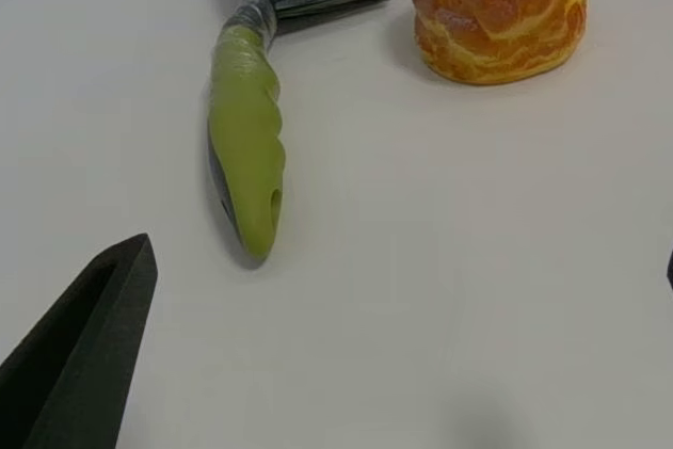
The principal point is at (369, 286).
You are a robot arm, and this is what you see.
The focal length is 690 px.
If the camera's axes are x right, y up, z backward, what are the coordinates of the lime-green handle relative to the camera, in cm?
(-4.7, 6.6, -25.5)
